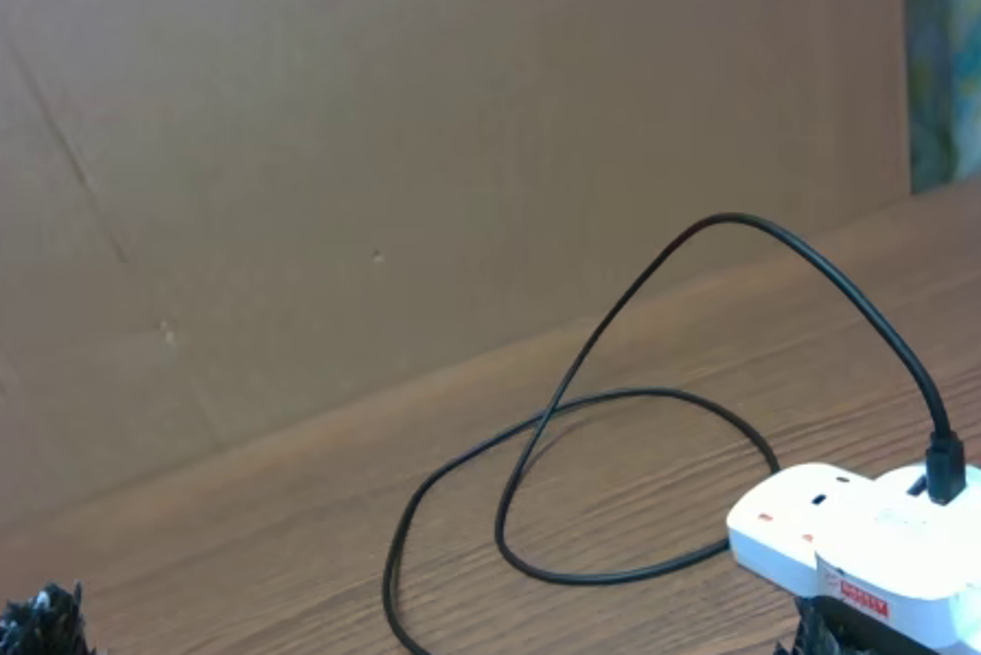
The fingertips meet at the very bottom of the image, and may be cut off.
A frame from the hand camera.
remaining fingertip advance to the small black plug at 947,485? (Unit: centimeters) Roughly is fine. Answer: Looks like 13 centimeters.
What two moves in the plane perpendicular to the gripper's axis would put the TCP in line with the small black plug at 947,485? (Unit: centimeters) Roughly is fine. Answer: It's 17 centimeters to the right and 6 centimeters down.
